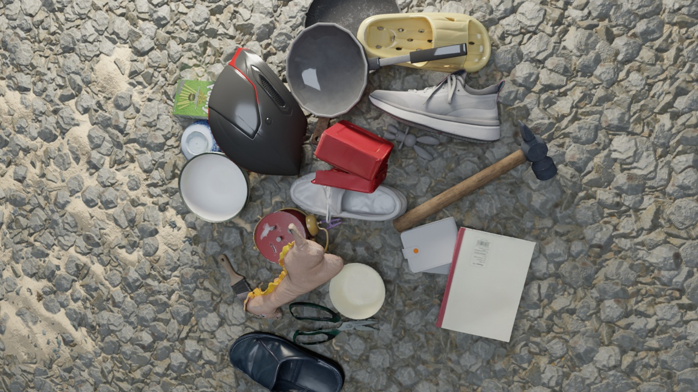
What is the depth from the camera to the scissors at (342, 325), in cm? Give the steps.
Edges: (296, 319), (377, 319)
True span across the view ~ 16.9 cm
Span in the image = 377 - 296 = 81 px
Focal length ~ 500 px
Distance from the camera = focal length * true span / span in the image = 500 * 16.9 / 81 = 104.3 cm
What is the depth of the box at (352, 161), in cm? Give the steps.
Edges: (315, 148), (387, 165)
True span across the view ~ 14.3 cm
Span in the image = sqrt((387 - 315)**2 + (165 - 148)**2) = 74 px
Distance from the camera = focal length * true span / span in the image = 500 * 14.3 / 74 = 96.6 cm
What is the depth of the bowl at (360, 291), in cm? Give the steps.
Edges: (357, 262), (357, 320)
True span across the view ~ 11.9 cm
Span in the image = 320 - 262 = 58 px
Distance from the camera = focal length * true span / span in the image = 500 * 11.9 / 58 = 102.6 cm
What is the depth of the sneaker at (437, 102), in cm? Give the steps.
Edges: (369, 94), (500, 128)
True span across the view ~ 26.1 cm
Span in the image = sqrt((500 - 369)**2 + (128 - 94)**2) = 135 px
Distance from the camera = focal length * true span / span in the image = 500 * 26.1 / 135 = 96.7 cm
